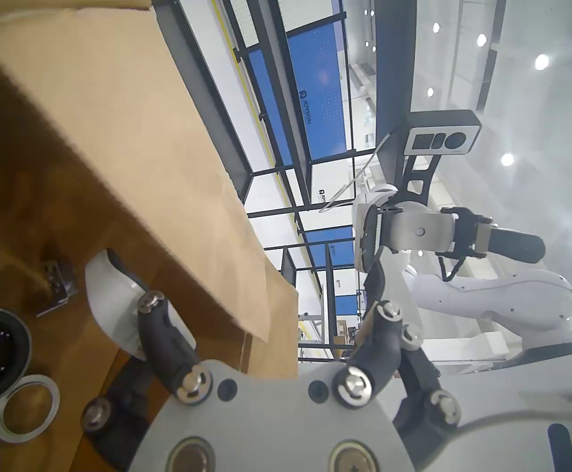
Need depth of point [175, 43] from the camera. [cm] Roughly is fine. Use a full sentence.

Relative to the camera, point [175, 43] sits at a depth of 71 centimeters.

Need depth of point [172, 35] from the camera. [cm] Roughly is fine. Use a full sentence.

Relative to the camera, point [172, 35] sits at a depth of 70 centimeters.

Need depth of point [364, 231] from the camera. [cm] Roughly is fine. Use a full sentence.

Relative to the camera, point [364, 231] sits at a depth of 17 centimeters.

